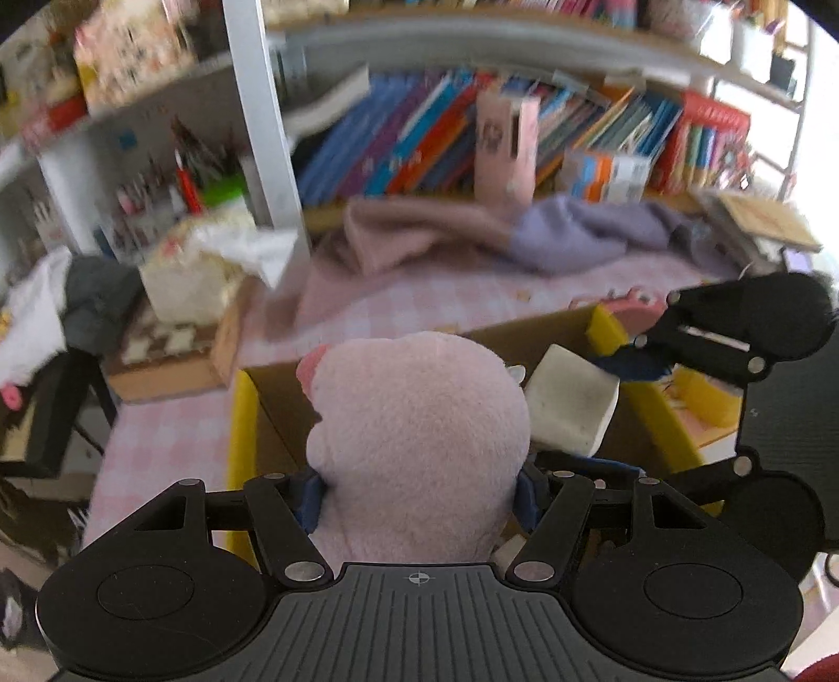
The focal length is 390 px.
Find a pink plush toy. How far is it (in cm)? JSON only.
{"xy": [419, 435], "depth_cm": 9.6}
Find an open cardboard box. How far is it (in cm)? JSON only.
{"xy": [273, 398], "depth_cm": 23.6}
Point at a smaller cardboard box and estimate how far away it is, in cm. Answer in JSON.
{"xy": [178, 357], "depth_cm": 32.9}
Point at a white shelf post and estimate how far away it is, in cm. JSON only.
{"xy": [261, 131], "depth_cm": 37.0}
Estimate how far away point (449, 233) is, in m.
0.435
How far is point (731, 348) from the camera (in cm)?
11.9
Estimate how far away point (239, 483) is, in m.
0.173
